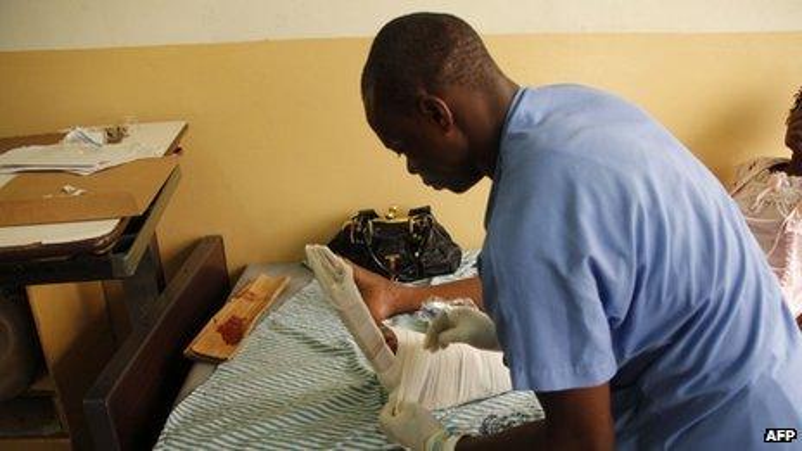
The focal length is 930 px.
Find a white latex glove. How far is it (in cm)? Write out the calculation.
Location: (462, 329)
Edge pixels: (427, 330), (495, 329)
Size in pixels = √((495 - 427)² + (330 - 329)²) = 68 px
Actual size ≈ 12.5 cm
Distance = focal length · actual size / size in pixels = 930 · 12.5 / 68 = 171.0 cm
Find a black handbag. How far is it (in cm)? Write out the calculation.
Location: (398, 244)
Edge pixels: (336, 235), (460, 253)
Size in pixels = √((460 - 336)² + (253 - 235)²) = 125 px
Actual size ≈ 32.3 cm
Distance = focal length · actual size / size in pixels = 930 · 32.3 / 125 = 240.3 cm
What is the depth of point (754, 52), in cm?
258.8
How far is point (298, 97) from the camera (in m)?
2.491
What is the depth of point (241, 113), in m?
2.491
